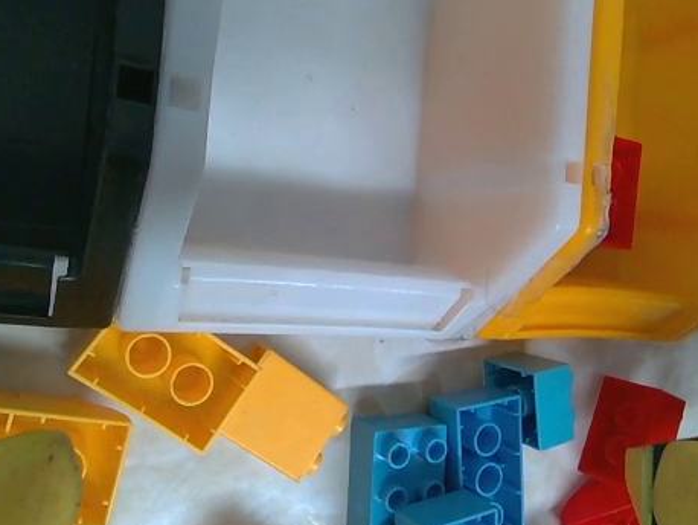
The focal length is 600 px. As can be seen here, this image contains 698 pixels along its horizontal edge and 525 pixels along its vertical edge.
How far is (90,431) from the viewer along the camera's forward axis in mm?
175

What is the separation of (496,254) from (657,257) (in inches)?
4.74

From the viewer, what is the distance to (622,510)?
0.895 feet

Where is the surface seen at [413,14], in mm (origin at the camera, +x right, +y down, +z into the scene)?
(26, -99, 237)

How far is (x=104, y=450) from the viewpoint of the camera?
176mm

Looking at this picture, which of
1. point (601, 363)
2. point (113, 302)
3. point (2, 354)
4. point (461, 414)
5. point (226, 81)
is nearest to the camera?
point (113, 302)

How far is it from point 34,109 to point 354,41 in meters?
0.11

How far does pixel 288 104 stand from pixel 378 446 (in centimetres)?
12.7

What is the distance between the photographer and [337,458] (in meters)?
0.23

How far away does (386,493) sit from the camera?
215 millimetres

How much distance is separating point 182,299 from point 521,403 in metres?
0.15

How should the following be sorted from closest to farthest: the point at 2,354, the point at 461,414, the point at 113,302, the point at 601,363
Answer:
the point at 113,302 < the point at 2,354 < the point at 461,414 < the point at 601,363

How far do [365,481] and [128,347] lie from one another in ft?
0.33

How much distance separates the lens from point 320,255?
0.737 feet

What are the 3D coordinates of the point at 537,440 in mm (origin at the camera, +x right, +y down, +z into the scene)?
(74, 70, 234)

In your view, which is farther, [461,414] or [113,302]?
[461,414]

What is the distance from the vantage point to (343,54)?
0.22m

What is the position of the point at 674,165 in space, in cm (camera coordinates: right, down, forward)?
(14.8, -4.4, 26.6)

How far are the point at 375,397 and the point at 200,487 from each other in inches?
2.85

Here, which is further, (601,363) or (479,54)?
(601,363)

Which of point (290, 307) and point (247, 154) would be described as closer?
point (290, 307)

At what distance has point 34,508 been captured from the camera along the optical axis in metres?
0.08

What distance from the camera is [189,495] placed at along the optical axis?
20.8cm
